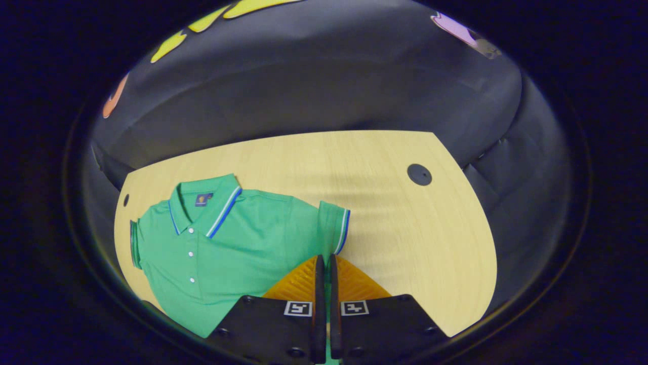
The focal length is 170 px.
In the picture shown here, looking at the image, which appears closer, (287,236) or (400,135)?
(287,236)

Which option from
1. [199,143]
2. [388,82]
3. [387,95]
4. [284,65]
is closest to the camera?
[284,65]

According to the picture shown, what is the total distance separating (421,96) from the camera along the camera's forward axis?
257 millimetres

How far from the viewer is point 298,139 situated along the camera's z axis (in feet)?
1.07

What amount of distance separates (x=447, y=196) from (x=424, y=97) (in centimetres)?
24.6

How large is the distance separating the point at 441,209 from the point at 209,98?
488mm

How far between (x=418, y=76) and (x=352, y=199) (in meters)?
0.31

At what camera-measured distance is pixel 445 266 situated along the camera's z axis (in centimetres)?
16.9

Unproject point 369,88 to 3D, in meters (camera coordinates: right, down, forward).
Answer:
(0.085, -0.212, 0.249)

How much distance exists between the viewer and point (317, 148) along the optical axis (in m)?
0.31

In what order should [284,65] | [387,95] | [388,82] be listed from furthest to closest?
1. [387,95]
2. [388,82]
3. [284,65]

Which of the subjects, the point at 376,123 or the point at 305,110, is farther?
the point at 376,123

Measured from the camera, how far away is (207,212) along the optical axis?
0.21 m

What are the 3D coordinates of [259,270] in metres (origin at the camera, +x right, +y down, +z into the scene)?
(-0.083, 0.121, 0.171)

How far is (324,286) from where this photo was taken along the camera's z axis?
0.09 meters

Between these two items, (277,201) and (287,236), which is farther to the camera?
(277,201)

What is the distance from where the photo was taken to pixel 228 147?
316 mm

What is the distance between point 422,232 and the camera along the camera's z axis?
207 millimetres

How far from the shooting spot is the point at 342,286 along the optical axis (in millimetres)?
84

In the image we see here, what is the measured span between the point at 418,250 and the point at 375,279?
7.9 centimetres

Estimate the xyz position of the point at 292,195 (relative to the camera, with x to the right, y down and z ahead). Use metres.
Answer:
(-0.049, 0.016, 0.245)

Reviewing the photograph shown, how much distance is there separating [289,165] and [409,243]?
0.799 feet

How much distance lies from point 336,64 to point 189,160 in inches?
15.82
